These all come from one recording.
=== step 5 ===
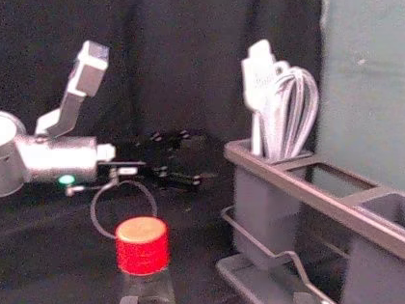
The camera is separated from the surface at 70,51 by 0.807 metres.
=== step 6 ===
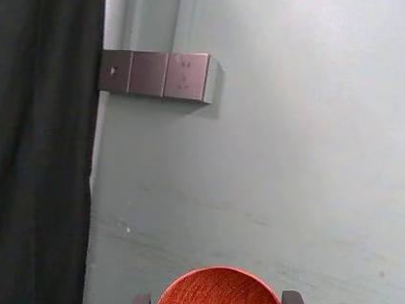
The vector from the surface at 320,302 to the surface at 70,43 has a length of 0.695 metres.
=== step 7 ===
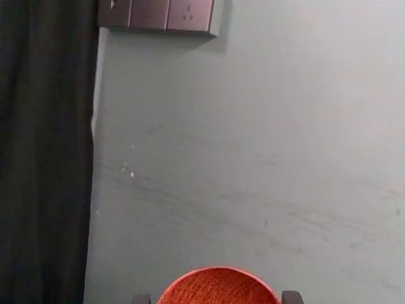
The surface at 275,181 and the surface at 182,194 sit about 0.192 metres from each other.
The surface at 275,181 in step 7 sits 0.661 metres from the camera.
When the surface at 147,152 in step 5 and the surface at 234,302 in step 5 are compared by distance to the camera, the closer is the surface at 234,302 in step 5.
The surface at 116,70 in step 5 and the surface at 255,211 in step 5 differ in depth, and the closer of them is the surface at 255,211 in step 5.
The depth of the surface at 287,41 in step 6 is 0.672 metres.
